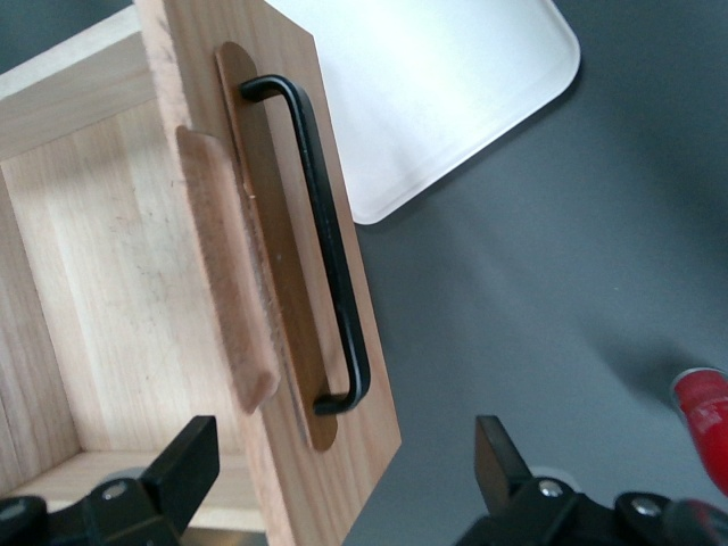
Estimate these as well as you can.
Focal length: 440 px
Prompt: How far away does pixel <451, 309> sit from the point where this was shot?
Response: About 47.1cm

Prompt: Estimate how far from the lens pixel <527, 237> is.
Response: About 43.0cm

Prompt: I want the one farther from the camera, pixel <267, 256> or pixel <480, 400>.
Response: Pixel <480, 400>

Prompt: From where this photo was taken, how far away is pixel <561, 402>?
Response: About 44.3cm

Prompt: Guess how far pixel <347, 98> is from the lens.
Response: About 46.9cm

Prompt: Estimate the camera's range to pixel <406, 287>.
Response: About 48.5cm

